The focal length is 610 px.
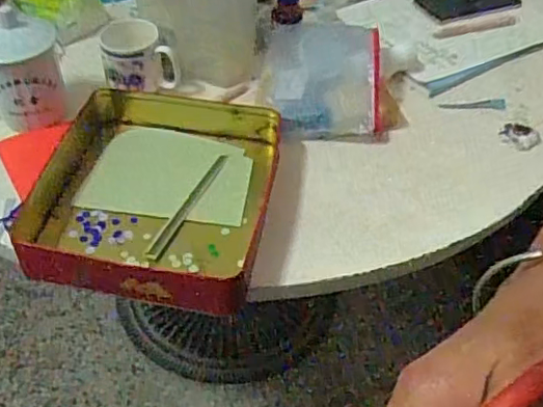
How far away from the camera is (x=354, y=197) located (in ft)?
2.339

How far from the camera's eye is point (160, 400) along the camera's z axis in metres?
1.271

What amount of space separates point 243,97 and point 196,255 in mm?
280

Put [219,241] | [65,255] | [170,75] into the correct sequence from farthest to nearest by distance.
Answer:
[170,75], [219,241], [65,255]

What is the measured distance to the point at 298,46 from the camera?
85.1cm

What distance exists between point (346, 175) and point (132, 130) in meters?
0.269

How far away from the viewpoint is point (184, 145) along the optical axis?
763mm

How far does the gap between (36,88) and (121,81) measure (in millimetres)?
113

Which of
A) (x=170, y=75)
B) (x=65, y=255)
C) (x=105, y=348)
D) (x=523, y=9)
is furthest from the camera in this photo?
(x=105, y=348)

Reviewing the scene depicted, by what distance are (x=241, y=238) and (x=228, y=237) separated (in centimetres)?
1.4

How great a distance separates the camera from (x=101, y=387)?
128.1cm

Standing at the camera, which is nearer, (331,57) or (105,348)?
(331,57)

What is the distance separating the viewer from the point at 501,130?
80.0 cm

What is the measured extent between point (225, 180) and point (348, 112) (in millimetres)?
192

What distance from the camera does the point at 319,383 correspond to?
1332 mm

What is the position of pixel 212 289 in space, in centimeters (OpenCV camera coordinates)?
(-5.9, 8.6, 60.3)

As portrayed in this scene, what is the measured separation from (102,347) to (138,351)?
0.085m

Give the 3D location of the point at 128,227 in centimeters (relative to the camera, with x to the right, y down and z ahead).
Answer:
(-15.6, 2.6, 64.9)

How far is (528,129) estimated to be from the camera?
30.90 inches

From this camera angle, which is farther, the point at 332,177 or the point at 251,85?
the point at 251,85

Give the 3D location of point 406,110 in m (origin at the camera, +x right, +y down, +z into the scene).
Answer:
(0.174, -0.121, 0.817)

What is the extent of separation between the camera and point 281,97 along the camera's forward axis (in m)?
0.778

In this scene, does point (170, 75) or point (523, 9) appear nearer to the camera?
point (170, 75)
